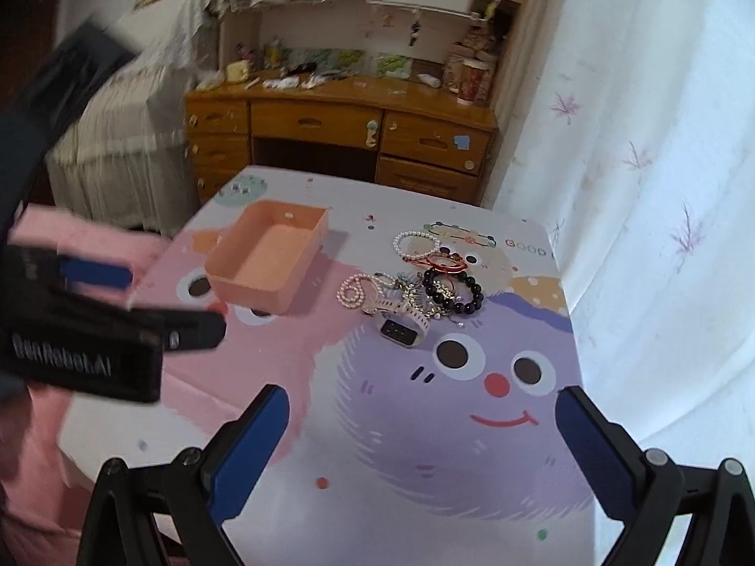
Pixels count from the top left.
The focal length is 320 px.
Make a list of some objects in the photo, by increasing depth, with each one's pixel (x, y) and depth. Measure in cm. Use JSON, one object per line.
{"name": "pink plastic box", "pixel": [261, 263], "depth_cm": 42.6}
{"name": "black bead bracelet", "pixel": [429, 275], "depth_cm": 45.0}
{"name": "red bracelet", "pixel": [451, 262], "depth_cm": 50.5}
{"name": "wooden desk", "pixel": [420, 139], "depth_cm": 92.8}

